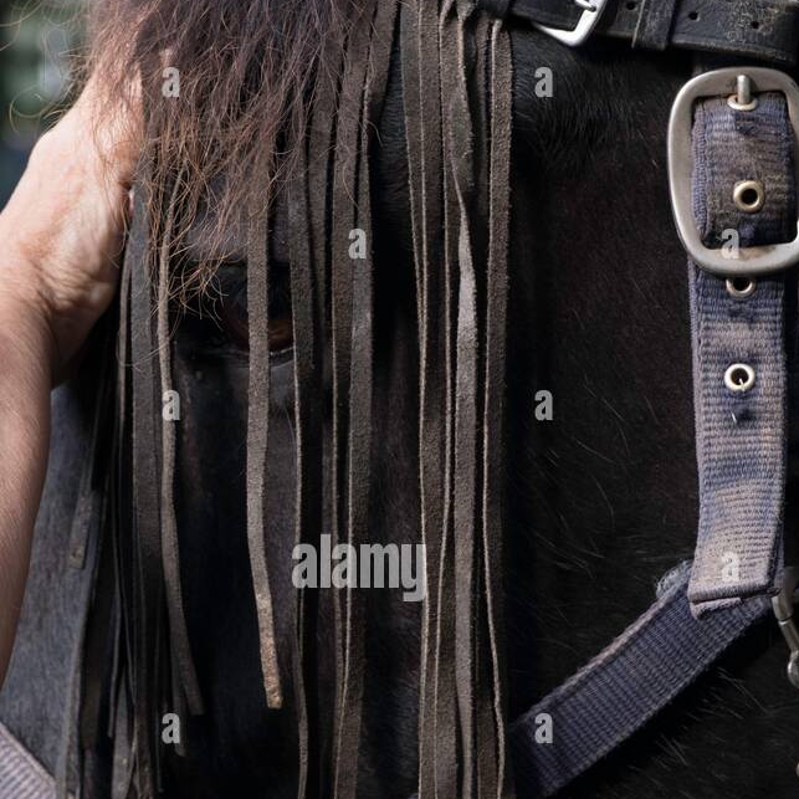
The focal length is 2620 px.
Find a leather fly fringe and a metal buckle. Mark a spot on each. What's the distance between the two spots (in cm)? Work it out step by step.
Leather fly fringe: pixel (333, 492), depth ≈ 75.2 cm
Metal buckle: pixel (684, 170), depth ≈ 72.1 cm
Offset across the image ≈ 13.0 cm
Depth offset = 75.2 − 72.1 = 3.1 cm
Total distance = √(offset across the image² + depth offset²) = √(13.0² + 3.1²) = 13.4 cm
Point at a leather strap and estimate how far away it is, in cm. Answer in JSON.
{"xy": [625, 3], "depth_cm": 72.4}
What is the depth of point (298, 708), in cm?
76.2
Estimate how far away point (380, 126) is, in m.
0.74
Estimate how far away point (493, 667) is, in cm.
75.1
